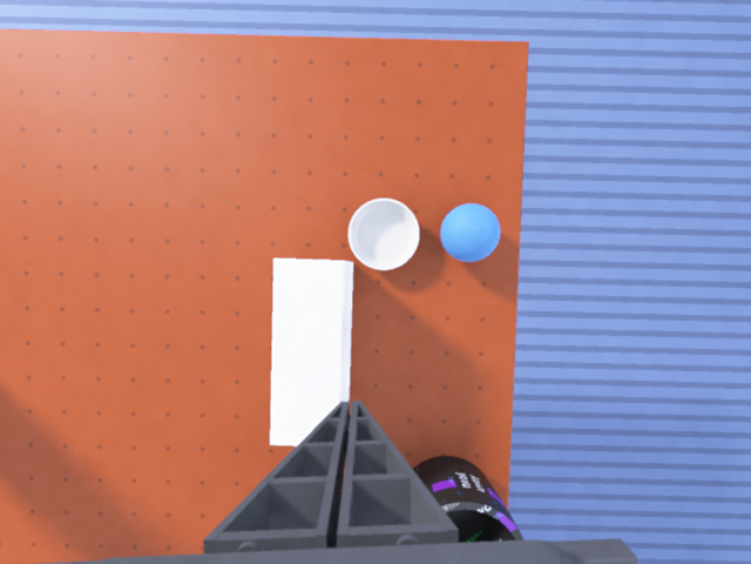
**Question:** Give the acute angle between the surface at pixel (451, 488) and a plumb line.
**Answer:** about 2°

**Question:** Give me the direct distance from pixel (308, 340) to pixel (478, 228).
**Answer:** about 0.135 metres

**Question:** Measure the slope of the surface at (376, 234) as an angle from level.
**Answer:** about 0°

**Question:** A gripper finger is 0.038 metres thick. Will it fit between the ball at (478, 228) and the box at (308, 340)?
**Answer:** yes

